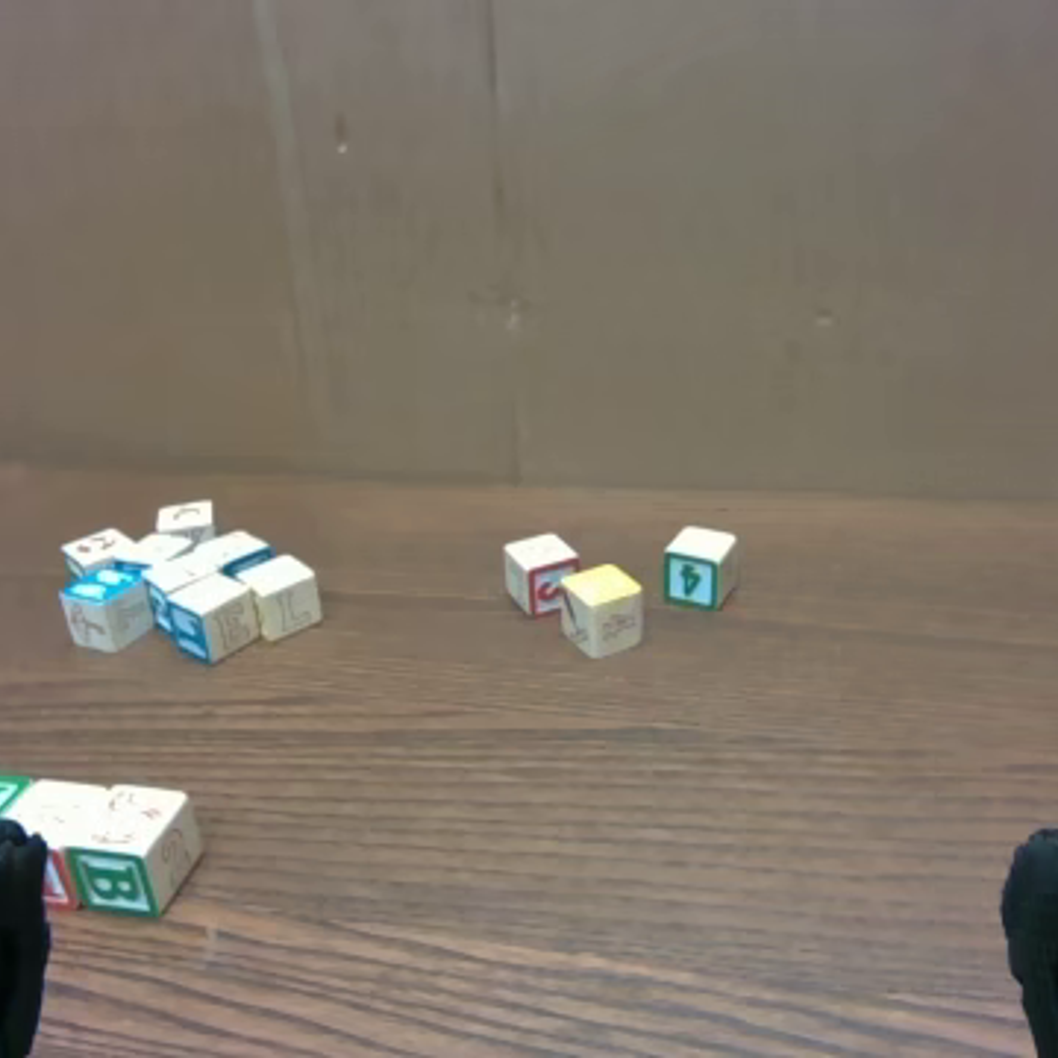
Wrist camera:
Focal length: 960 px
How wide is the yellow-faced cube at [601, 615], so I know how far to open the claw? -> I'd say 1.5 in.
What's the depth of the yellow-faced cube at [601, 615] in this frame? -> The yellow-faced cube at [601, 615] sits about 17.6 in away.
